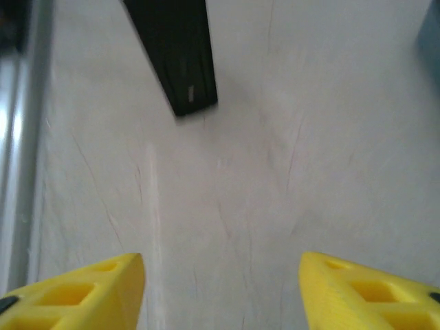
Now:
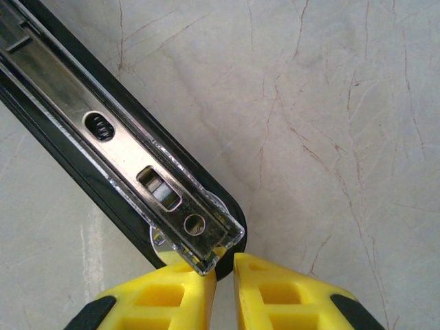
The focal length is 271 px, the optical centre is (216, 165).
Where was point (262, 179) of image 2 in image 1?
[263, 102]
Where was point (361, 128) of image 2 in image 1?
[306, 71]
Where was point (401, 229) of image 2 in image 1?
[340, 109]
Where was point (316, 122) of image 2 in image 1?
[284, 73]
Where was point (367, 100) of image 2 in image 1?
[306, 59]
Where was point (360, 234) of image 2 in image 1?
[319, 116]
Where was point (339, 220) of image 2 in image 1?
[306, 111]
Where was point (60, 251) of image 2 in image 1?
[173, 153]
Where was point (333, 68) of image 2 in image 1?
[287, 51]
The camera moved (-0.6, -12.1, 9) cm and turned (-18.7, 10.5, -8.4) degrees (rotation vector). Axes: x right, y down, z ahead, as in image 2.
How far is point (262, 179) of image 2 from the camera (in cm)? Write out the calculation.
In image 1: (263, 102)
Lens distortion: small
With the camera's turn undone = (263, 102) rotated by (18.7, -10.5, 8.4) degrees = (232, 5)
Shift in y = 5 - 179 = -174 px
Pixels from centre = 5 - 165 = -160 px
Depth = (focal length · move down - pixels from centre · move ahead) / shift = (271 · (-12.1) - (-160) · 9) / (-174) = (-3279.1 - (-1440)) / (-174) = -1839.1 / (-174) = 10.6 cm
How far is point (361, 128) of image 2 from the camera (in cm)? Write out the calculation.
In image 1: (306, 71)
Lens distortion: small
With the camera's turn undone = (306, 71) rotated by (18.7, -10.5, 8.4) degrees = (285, -23)
Shift in y = -23 - 128 = -151 px
Pixels from centre = -23 - 165 = -188 px
Depth = (focal length · move down - pixels from centre · move ahead) / shift = (271 · (-12.1) - (-188) · 9) / (-151) = (-3279.1 - (-1692)) / (-151) = -1587.1 / (-151) = 10.5 cm
